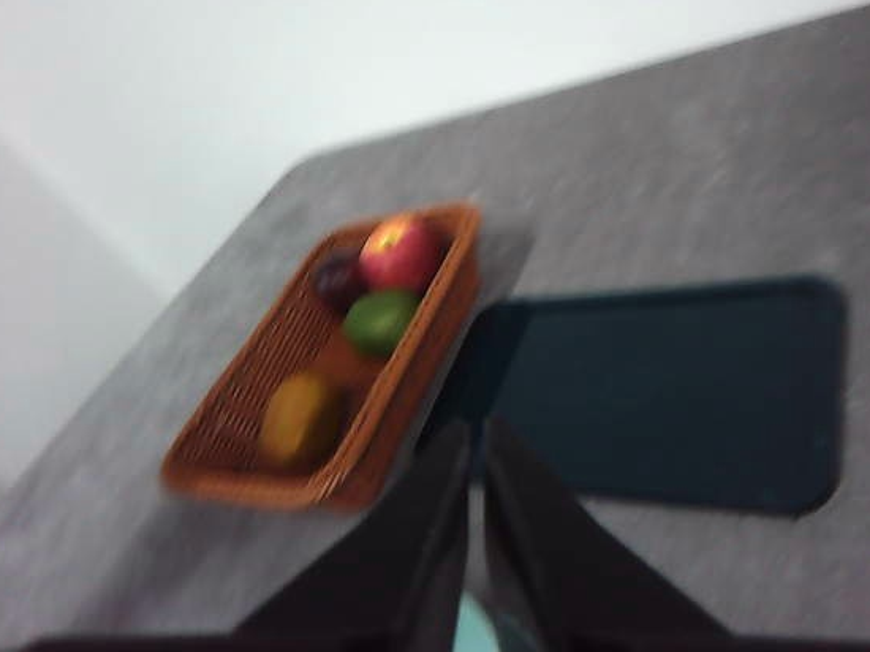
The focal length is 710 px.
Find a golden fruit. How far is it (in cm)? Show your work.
Pixel: (304, 420)
Edge pixels: (289, 468), (313, 373)
Apparent size = sqrt((313 - 289)^2 + (468 - 373)^2) = 98 px
Actual size: about 7.1 cm
Depth = focal length * actual size / apparent size = 710 * 7.1 / 98 = 51.4 cm
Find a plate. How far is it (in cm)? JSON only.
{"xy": [666, 391], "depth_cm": 43.8}
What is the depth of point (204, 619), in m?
0.488
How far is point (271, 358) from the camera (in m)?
0.615
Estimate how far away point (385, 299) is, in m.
0.559
